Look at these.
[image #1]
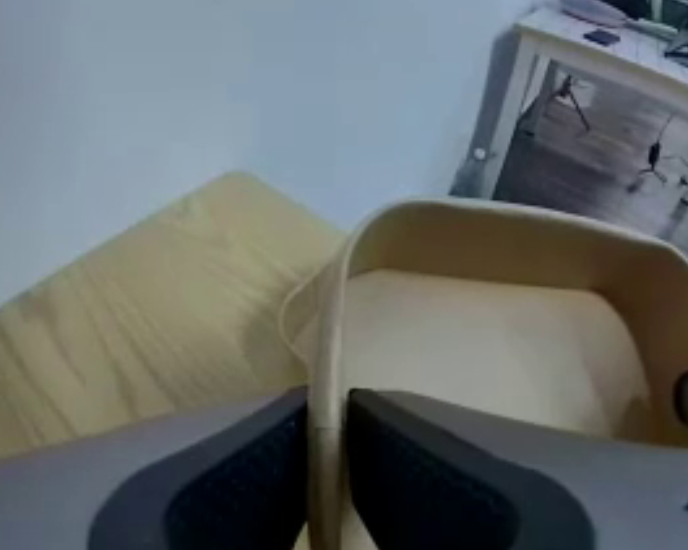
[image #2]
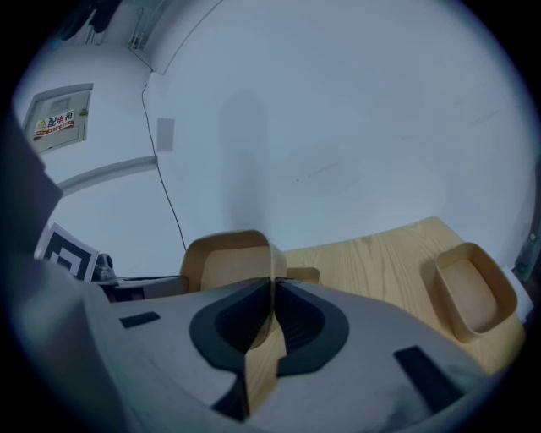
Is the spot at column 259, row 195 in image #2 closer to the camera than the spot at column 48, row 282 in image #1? No
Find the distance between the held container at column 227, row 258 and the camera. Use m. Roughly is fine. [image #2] Around 0.18 m
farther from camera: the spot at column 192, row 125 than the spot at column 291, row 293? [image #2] Yes
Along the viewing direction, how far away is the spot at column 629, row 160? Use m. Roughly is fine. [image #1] Around 1.85 m
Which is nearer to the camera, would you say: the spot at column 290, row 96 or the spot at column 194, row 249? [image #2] The spot at column 194, row 249
